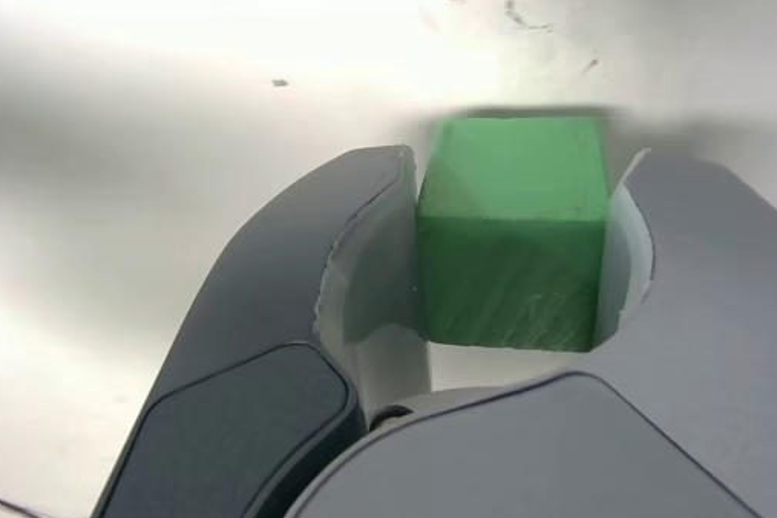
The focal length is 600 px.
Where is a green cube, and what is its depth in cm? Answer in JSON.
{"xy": [508, 245], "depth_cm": 11.8}
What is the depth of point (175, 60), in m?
0.180
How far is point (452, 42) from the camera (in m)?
0.160
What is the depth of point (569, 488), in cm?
5.3
